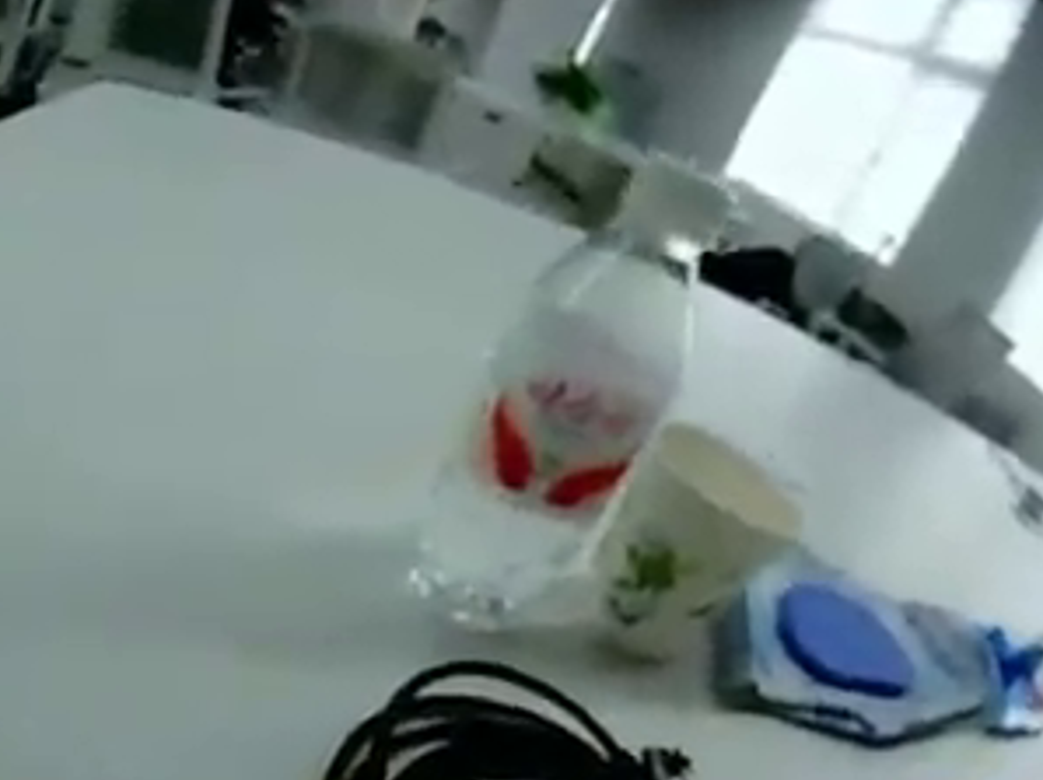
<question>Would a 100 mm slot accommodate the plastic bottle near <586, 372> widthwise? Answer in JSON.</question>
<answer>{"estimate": true}</answer>
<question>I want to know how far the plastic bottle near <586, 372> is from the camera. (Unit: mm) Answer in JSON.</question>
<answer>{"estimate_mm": 214}</answer>
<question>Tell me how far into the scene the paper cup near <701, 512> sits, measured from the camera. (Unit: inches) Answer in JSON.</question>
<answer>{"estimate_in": 10}</answer>
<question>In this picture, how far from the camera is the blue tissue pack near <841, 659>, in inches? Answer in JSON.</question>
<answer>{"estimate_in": 13}</answer>
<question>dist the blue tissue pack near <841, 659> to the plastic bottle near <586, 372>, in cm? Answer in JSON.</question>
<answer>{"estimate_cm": 23}</answer>
